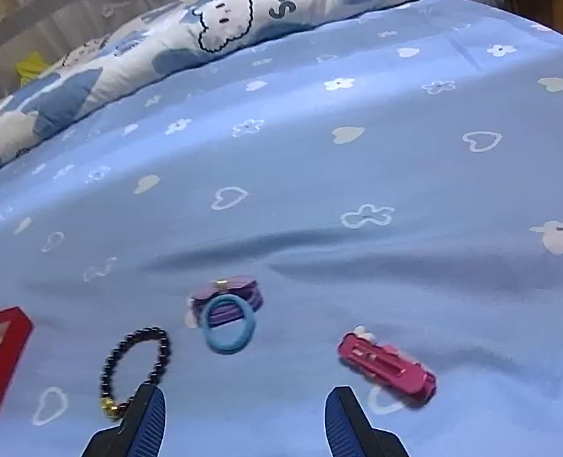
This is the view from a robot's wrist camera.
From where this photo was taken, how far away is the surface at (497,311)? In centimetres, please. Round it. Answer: The camera is 20 centimetres from the surface at (497,311).
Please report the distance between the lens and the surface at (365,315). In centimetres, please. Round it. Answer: The camera is 23 centimetres from the surface at (365,315).
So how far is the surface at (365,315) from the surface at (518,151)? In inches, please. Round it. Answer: About 8 inches.
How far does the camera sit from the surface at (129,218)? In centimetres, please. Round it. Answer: The camera is 43 centimetres from the surface at (129,218).
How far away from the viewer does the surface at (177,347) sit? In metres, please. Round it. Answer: Somewhere near 0.26 metres.
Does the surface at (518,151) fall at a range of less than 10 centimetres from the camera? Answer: No
